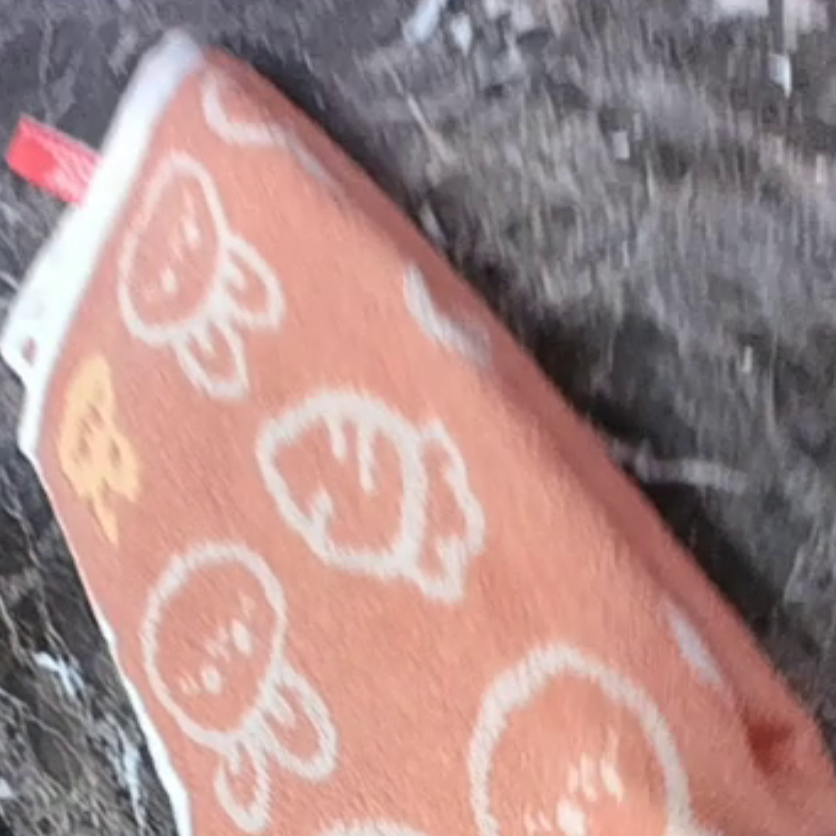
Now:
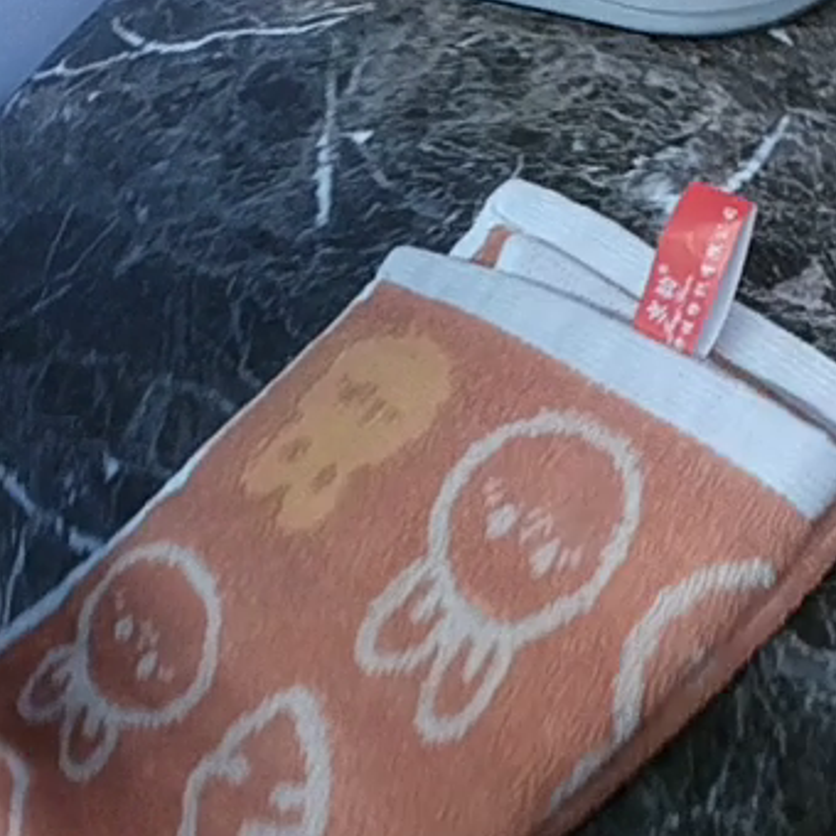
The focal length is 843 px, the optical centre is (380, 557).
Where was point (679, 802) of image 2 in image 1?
out of view
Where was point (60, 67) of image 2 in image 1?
out of view
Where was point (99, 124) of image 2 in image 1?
out of view
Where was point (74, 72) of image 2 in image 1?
out of view
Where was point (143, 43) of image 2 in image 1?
out of view
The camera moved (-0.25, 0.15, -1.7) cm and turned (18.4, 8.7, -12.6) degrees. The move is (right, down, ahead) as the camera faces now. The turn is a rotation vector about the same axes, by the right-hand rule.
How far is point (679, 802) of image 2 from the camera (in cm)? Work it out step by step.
In image 1: out of view, so can't triangulate
Estimated depth ≈ 14.6 cm
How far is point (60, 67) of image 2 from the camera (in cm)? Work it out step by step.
In image 1: out of view, so can't triangulate
Estimated depth ≈ 43.9 cm
